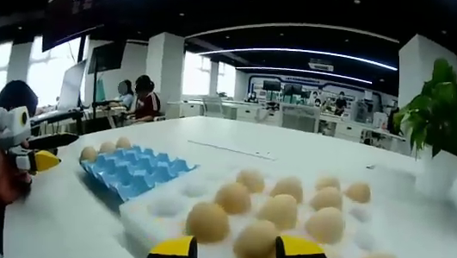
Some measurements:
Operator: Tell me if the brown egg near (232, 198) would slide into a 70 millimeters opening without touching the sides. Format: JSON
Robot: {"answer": true}
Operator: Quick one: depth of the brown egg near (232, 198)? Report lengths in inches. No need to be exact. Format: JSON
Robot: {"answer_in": 7}
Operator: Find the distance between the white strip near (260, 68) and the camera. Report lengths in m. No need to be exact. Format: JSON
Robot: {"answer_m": 5.97}
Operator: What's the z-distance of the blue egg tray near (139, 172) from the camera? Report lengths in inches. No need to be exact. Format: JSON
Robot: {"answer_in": 10}
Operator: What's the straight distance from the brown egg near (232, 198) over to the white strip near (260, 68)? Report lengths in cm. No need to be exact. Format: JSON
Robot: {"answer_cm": 660}
